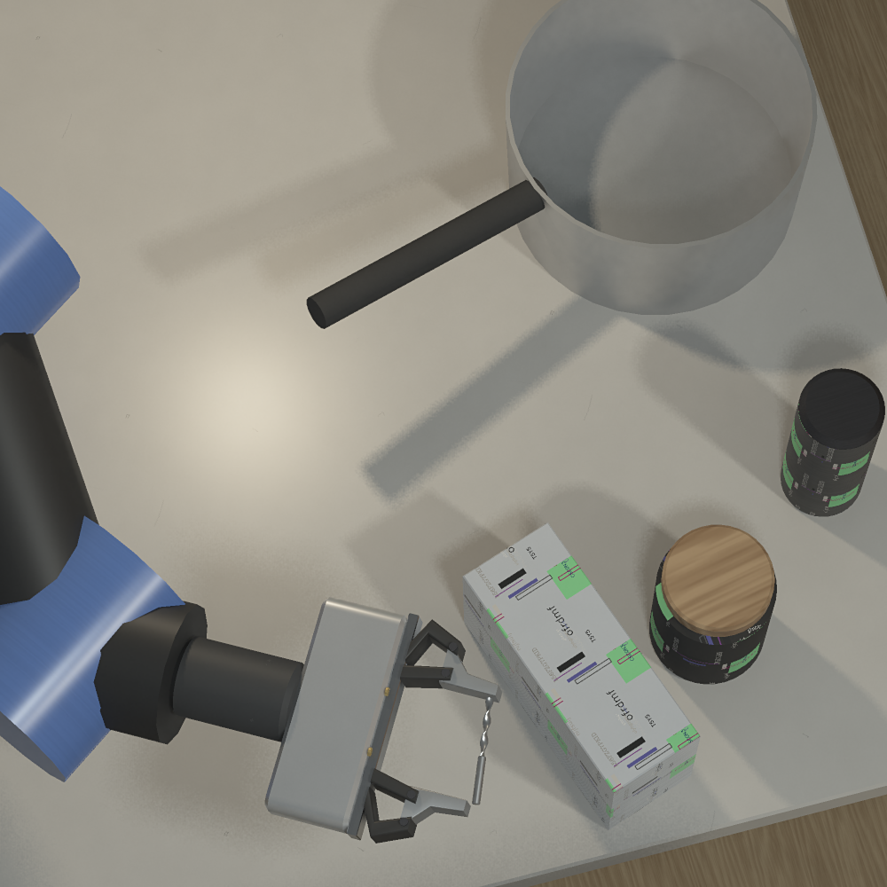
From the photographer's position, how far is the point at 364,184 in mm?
2060

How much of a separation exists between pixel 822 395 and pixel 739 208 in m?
0.23

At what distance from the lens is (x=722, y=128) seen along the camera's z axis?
81.34 inches

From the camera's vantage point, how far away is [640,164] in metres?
2.06

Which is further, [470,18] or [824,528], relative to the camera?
[470,18]

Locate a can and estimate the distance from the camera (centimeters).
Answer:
[832, 442], 184.8 centimeters

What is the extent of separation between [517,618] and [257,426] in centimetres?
25.4

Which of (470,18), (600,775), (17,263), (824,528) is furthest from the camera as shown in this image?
(470,18)

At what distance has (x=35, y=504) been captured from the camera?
164.6cm

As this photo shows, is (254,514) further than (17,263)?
Yes

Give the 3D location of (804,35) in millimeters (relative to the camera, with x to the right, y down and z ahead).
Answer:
(332, -375, 2796)

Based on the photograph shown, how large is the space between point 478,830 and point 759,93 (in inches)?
21.27

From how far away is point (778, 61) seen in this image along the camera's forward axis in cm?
200.3

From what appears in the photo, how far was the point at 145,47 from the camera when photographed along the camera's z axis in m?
2.10

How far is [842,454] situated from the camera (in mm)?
1858

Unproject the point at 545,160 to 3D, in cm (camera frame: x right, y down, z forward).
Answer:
(6.9, -19.2, 206.0)

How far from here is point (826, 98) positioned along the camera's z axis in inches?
109.19

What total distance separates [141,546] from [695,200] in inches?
17.29
